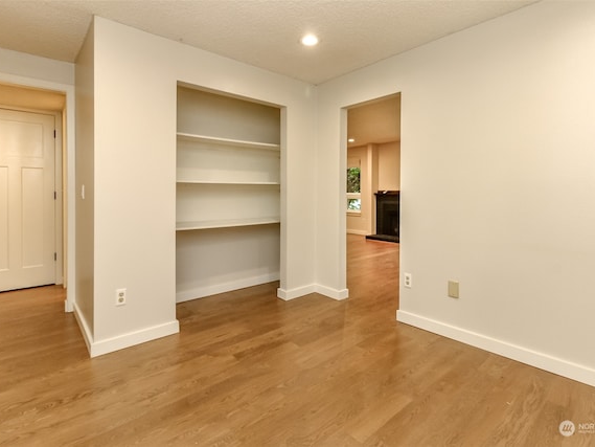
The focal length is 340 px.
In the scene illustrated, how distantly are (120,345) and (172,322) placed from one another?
393 millimetres

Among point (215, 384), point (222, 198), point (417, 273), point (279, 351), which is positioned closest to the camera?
point (215, 384)

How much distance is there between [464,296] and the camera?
8.43 feet

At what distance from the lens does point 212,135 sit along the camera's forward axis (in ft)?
12.0

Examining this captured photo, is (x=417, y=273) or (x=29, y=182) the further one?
(x=29, y=182)

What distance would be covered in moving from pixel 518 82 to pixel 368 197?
6.65 m

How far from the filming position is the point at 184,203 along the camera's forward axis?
3.51 meters

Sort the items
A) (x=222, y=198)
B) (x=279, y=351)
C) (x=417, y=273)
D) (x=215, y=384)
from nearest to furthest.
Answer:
(x=215, y=384) < (x=279, y=351) < (x=417, y=273) < (x=222, y=198)

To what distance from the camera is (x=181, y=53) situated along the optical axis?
2737 millimetres

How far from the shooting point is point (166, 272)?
2735mm

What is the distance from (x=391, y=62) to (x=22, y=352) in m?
3.58

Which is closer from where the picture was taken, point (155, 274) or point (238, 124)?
point (155, 274)

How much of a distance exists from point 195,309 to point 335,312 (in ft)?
4.38

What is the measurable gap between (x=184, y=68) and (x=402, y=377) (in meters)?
2.74

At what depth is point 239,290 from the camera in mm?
3931

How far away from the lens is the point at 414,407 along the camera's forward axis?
5.83ft

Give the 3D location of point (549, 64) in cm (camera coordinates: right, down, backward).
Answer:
(155, -98, -210)

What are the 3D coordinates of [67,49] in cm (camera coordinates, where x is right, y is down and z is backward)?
(-189, -143, -286)

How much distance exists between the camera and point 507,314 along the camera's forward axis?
234 centimetres

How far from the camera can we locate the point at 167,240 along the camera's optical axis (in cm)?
272

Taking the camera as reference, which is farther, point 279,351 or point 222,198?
point 222,198

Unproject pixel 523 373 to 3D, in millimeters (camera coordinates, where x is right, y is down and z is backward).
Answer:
(1401, 928, -2122)

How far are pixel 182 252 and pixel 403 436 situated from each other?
8.79 ft
